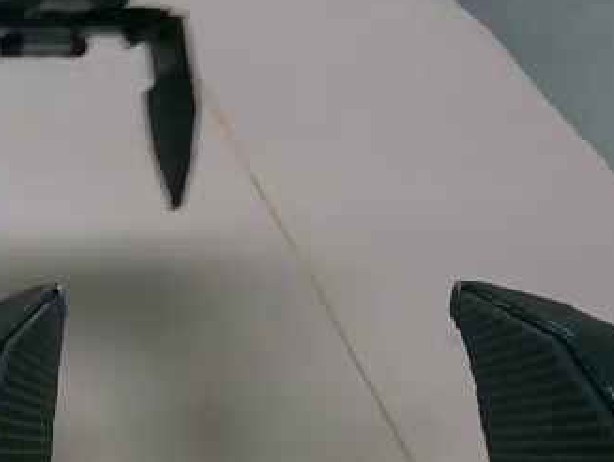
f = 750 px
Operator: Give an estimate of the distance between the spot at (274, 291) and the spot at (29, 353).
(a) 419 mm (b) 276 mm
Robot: a
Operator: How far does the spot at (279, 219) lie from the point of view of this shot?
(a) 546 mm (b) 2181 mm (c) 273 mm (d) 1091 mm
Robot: a
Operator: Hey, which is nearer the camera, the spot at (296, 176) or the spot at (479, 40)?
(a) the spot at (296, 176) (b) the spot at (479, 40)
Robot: a
